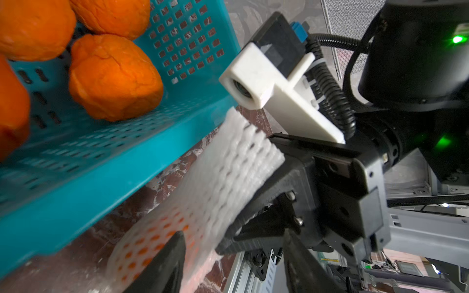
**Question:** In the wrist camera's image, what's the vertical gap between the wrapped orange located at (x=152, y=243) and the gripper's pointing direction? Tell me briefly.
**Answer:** Move 13 millimetres down.

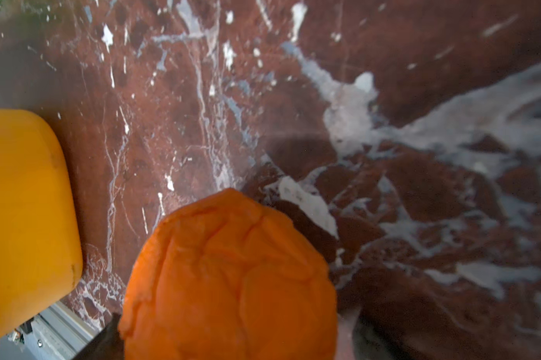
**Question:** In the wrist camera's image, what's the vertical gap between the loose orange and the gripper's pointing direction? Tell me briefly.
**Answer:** Move 28 millimetres up.

